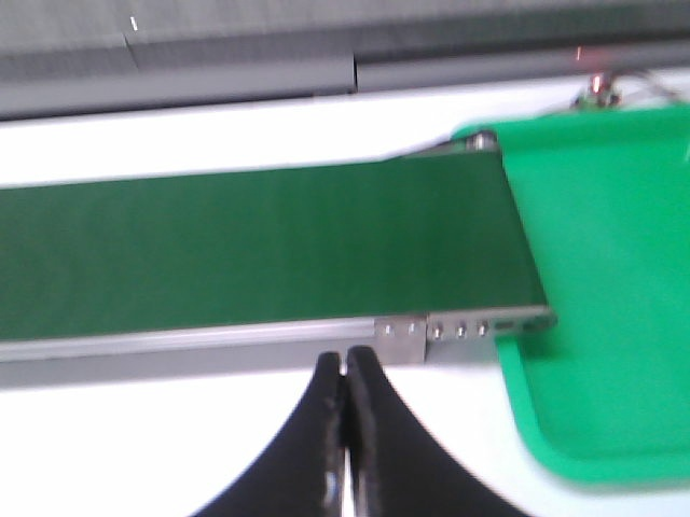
1. What's the distance from my viewpoint to the point at (179, 445)?
About 36.7 centimetres
2. How far apart are the point at (433, 289) and the point at (406, 391) in real space, point to point?
About 8.3 centimetres
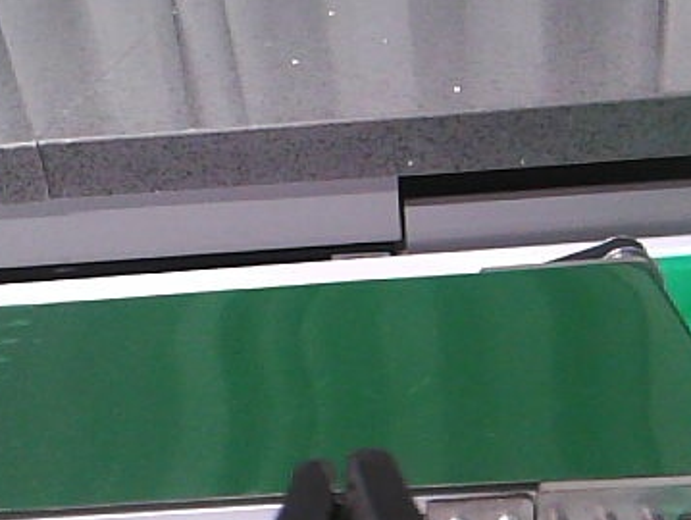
3. What's the distance from my viewpoint to the point at (626, 513)?
About 29.1 centimetres
4. How far apart are the point at (20, 155) and the point at (509, 328) in real space, point to point?
About 34.7 centimetres
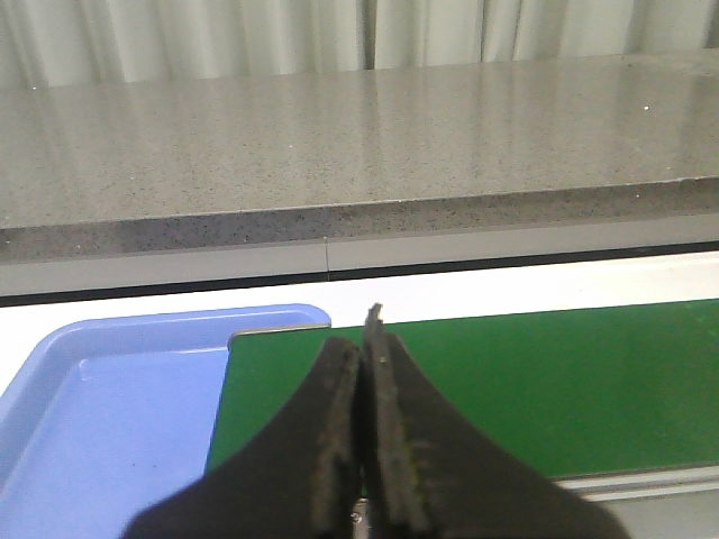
5. What's the distance from my viewpoint to the point at (267, 248)?
About 60.1 centimetres
6. How far apart are the point at (393, 45) and the point at (398, 65) in real space, point to point?
About 4.2 centimetres
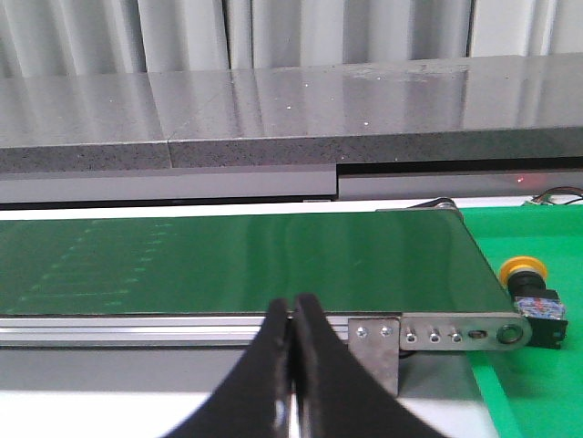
7. What's the distance from my viewpoint to the point at (536, 329)?
About 34.2 centimetres
8. How far apart are the point at (44, 15) and the point at (554, 298) in real space, point to point?
About 134.7 centimetres
